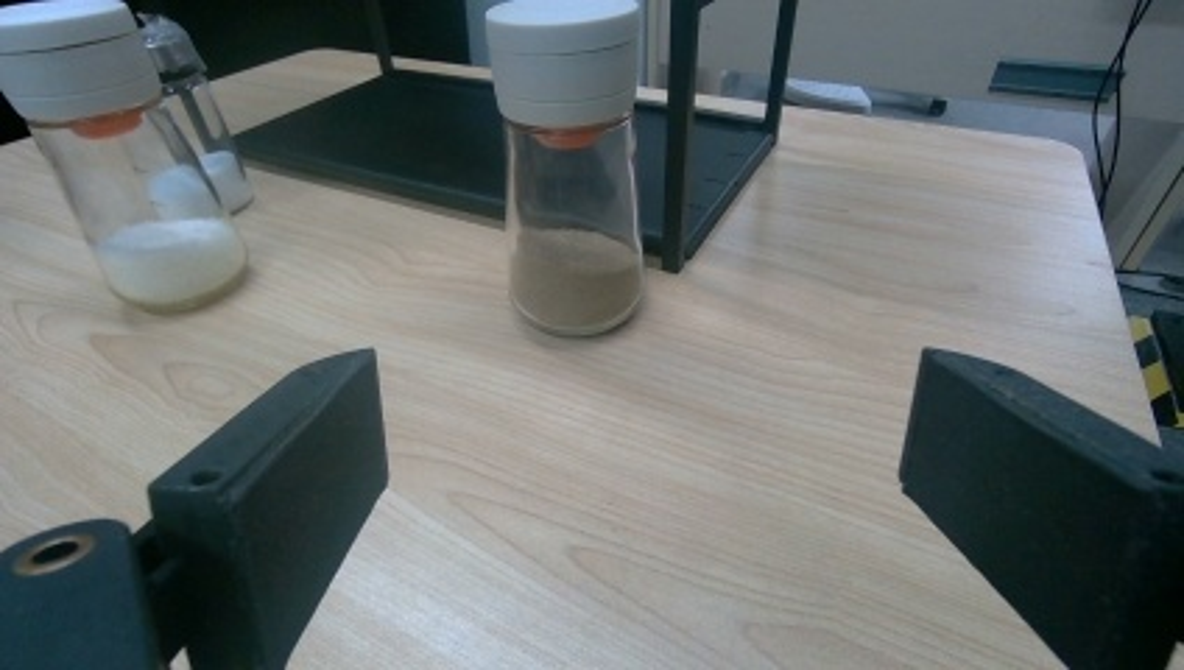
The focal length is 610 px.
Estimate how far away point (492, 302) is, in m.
0.322
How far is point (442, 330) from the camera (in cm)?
30.4
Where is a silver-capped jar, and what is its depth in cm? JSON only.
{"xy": [188, 107], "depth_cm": 36.5}
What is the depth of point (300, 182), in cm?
44.2
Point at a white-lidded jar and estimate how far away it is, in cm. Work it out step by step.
Position in the image: (121, 168)
Edges: (60, 175), (173, 121)
Size in the image = sqrt((173 - 60)^2 + (175 - 121)^2) = 125 px
Real size ≈ 5.4 cm
Distance from the camera = focal length * real size / size in the image = 610 * 5.4 / 125 = 26.4 cm
